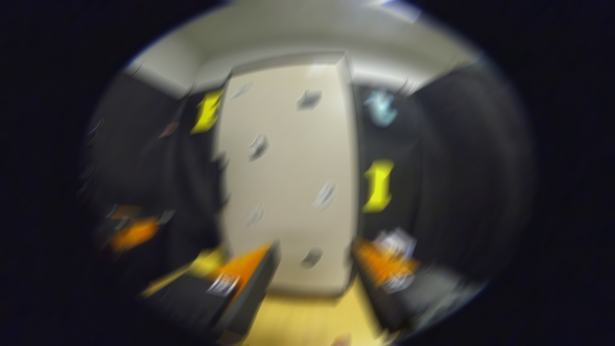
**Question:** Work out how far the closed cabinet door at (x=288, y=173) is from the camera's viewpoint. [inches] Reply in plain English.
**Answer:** About 11.2 inches from the camera.

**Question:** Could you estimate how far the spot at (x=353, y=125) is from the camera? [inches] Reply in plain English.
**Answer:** 10.9 inches or so.

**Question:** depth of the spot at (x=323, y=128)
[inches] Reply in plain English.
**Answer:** 11.0 inches or so.

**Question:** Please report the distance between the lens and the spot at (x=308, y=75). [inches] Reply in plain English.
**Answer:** Around 11.0 inches.

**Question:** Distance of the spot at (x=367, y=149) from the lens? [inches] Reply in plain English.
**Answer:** 32.6 inches.

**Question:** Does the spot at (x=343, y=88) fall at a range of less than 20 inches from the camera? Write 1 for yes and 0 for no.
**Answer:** 1

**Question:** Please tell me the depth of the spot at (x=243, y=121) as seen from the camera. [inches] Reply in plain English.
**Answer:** It's about 11.5 inches away.

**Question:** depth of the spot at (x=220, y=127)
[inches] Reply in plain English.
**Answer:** I'd estimate 11.7 inches.

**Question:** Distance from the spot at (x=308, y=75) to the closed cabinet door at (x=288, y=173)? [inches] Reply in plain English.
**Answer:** It comes to 10.2 inches.

